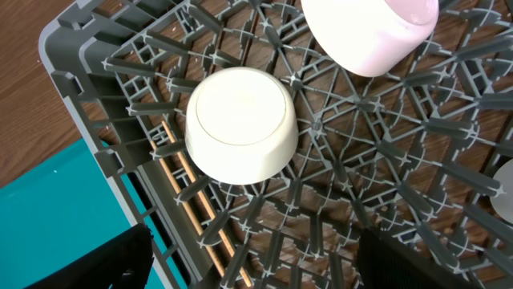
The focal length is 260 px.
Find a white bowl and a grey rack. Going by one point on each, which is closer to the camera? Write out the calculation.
White bowl: at (241, 125), depth ~ 22.5 cm
Grey rack: at (367, 152), depth ~ 29.5 cm
Comparison: 22.5 < 29.5
Answer: white bowl
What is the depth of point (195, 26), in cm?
31.6
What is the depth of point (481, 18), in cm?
24.3
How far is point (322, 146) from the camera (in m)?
0.303
